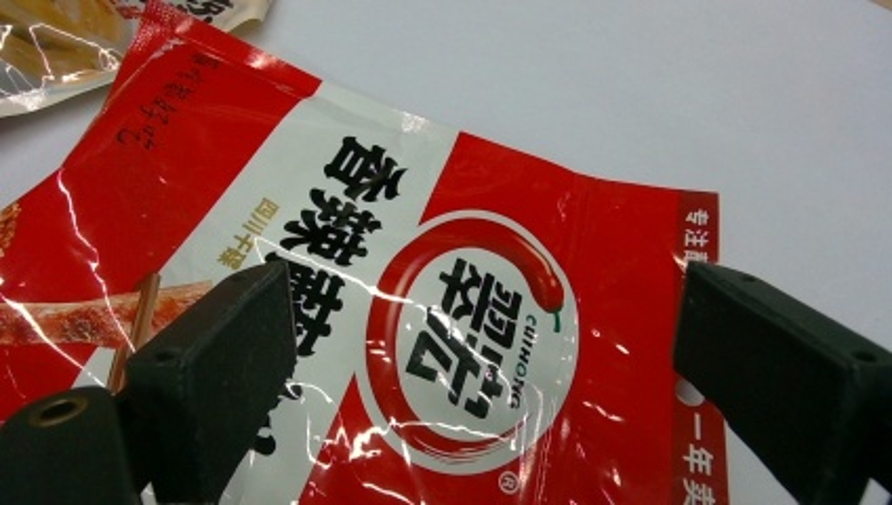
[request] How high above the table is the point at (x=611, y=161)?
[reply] Its height is 0.0cm.
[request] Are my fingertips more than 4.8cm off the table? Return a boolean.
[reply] False
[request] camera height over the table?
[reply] The camera is at 13.1cm.
